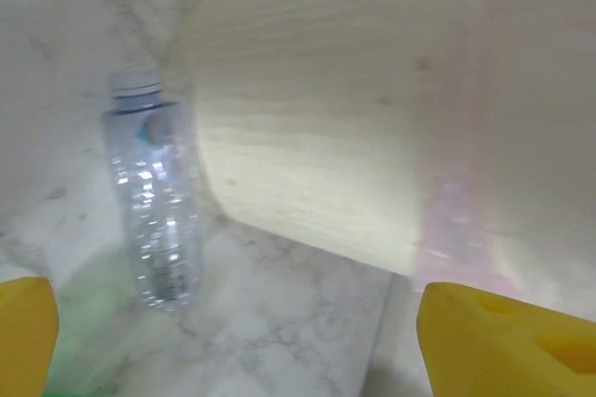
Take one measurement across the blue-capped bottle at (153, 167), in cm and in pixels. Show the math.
Real span ≈ 17.9 cm
Edge pixels: (135, 70), (181, 308)
Span in the image = √((181 - 135)² + (308 - 70)²) = 242 px
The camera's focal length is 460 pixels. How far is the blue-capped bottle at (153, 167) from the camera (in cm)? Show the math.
Distance = focal length · real span / span in the image = 460 · 17.9 / 242 = 34.0 cm
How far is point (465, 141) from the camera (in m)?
0.198
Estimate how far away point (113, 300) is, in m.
0.355
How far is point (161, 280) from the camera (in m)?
0.328
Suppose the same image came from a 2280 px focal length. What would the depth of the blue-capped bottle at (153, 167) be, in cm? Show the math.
Distance = focal length · real span / span in the image = 2280 · 17.9 / 242 = 168.6 cm
